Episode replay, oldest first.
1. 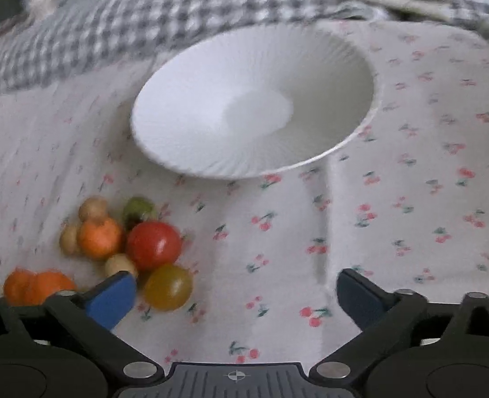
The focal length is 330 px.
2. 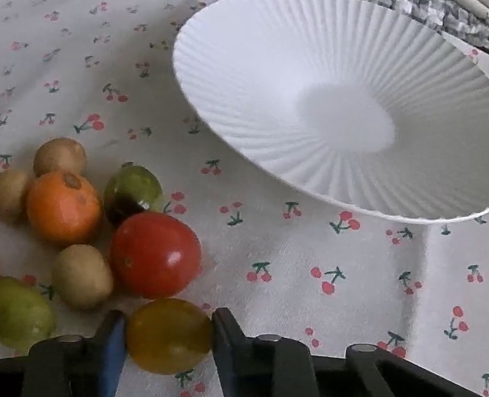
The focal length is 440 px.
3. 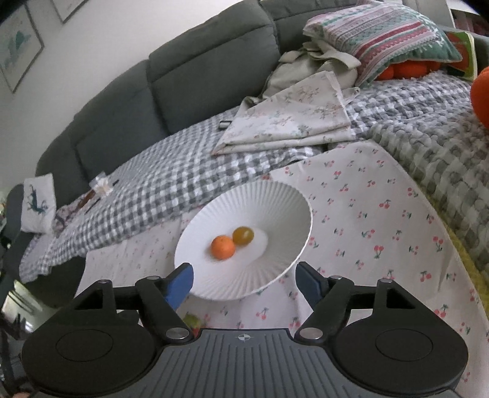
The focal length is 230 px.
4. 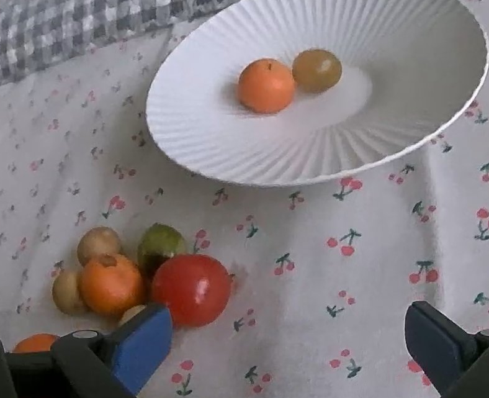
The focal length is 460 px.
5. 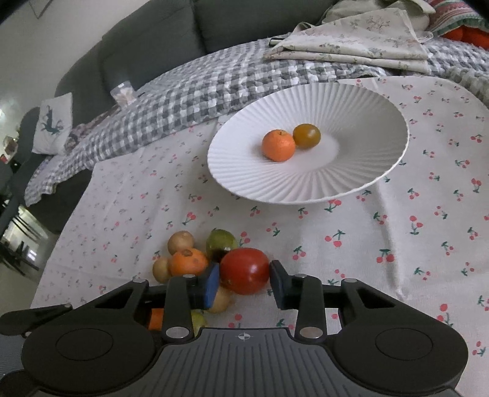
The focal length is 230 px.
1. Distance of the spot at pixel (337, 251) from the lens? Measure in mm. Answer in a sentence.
That's 166 mm.
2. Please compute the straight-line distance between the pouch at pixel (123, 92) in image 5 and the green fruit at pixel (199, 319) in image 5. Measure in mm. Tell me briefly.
About 715 mm, straight-line.
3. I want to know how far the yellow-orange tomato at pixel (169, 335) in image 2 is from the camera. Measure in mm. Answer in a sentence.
It's about 129 mm away.
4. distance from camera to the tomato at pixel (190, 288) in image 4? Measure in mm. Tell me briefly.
Around 212 mm.
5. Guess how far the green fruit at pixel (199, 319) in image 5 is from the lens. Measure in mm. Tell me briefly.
156 mm from the camera.
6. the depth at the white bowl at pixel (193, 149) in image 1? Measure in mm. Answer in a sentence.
The white bowl at pixel (193, 149) in image 1 sits about 258 mm away.
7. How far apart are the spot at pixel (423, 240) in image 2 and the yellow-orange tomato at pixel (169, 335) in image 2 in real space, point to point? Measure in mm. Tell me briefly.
Estimated: 153 mm.
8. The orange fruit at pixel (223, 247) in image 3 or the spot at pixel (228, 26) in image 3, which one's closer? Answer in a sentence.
The orange fruit at pixel (223, 247) in image 3 sits closer.
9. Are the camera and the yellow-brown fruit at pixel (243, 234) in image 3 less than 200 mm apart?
No.
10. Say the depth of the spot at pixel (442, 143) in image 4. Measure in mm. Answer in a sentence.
The spot at pixel (442, 143) in image 4 sits about 245 mm away.
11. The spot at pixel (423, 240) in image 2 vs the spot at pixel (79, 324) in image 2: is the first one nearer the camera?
No.
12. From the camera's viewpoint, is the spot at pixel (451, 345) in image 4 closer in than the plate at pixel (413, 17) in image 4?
Yes.
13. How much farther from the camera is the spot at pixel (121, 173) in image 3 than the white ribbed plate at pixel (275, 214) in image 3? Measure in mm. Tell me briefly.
Approximately 508 mm.
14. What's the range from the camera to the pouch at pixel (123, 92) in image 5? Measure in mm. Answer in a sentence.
I'd say 576 mm.
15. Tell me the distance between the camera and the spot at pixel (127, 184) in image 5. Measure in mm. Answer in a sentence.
It's roughly 386 mm from the lens.
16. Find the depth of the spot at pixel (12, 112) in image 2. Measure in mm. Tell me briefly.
About 245 mm.
